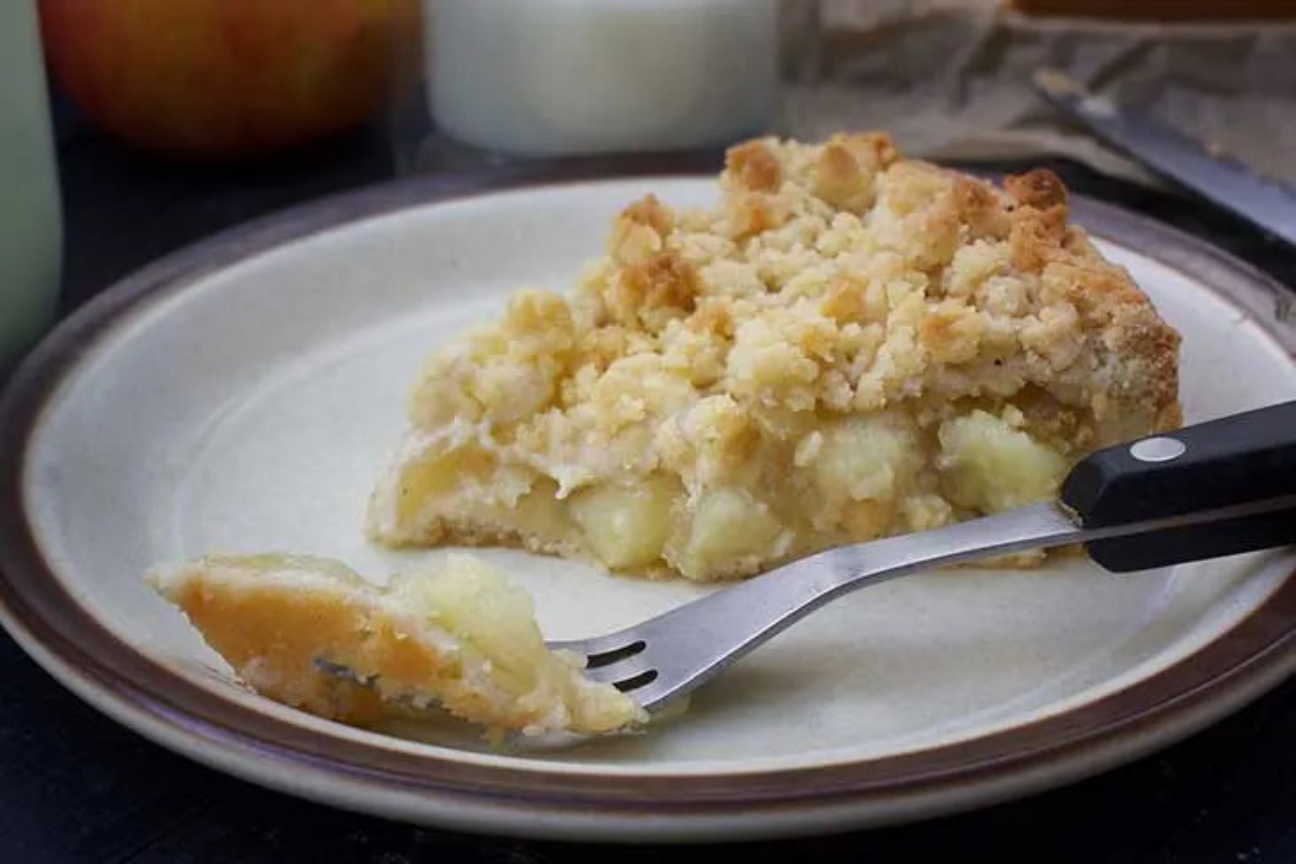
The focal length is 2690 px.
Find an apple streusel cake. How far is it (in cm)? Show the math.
Pixel: (787, 369)
Endpoints: (375, 490), (1142, 298)
Apparent size = √((1142 − 375)² + (490 − 298)²) = 791 px
Real size ≈ 11.3 cm
Depth = focal length × real size / apparent size = 2690 × 11.3 / 791 = 38.4 cm
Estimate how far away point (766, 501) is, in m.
0.381
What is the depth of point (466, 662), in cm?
33.1
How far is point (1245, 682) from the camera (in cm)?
32.2
